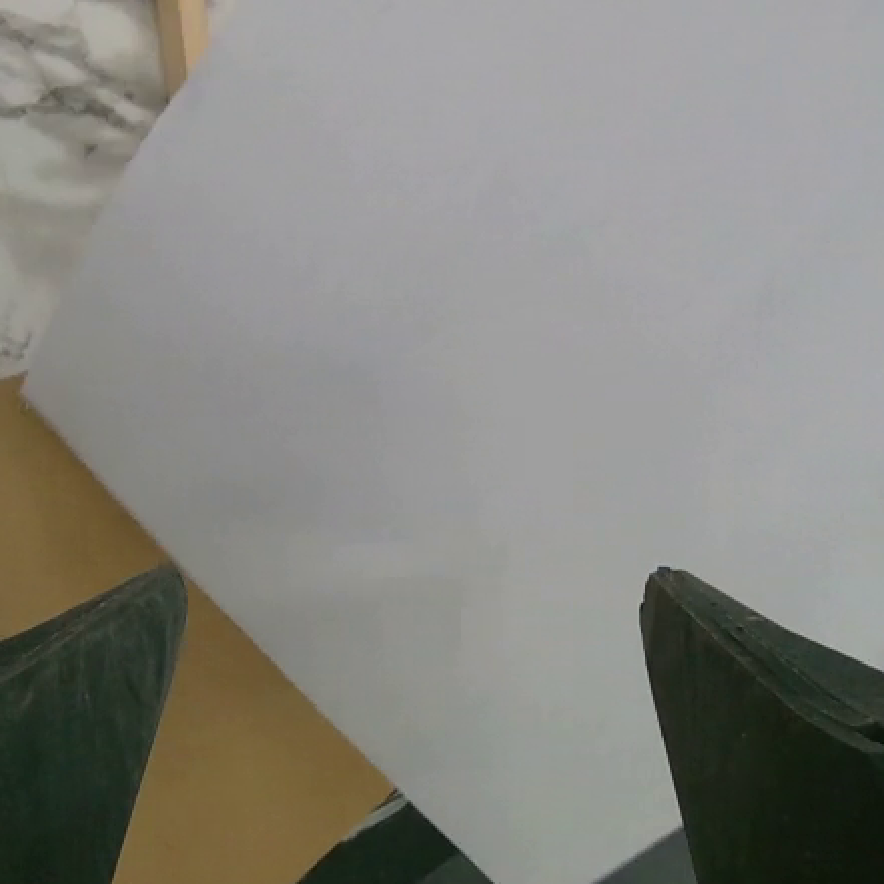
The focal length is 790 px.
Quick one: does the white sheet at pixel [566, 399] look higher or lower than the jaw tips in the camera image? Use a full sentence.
The white sheet at pixel [566, 399] is higher in the camera image.

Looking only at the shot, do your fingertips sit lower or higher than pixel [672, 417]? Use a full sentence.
The fingertips are lower in the shot.

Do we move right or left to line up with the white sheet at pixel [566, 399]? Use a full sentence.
Measured against the claw, the white sheet at pixel [566, 399] lies right.

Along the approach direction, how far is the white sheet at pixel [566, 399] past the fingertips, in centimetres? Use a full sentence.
Projected onto the approach axis, the distance from the fingertips to the white sheet at pixel [566, 399] comes to 9.8 centimetres.

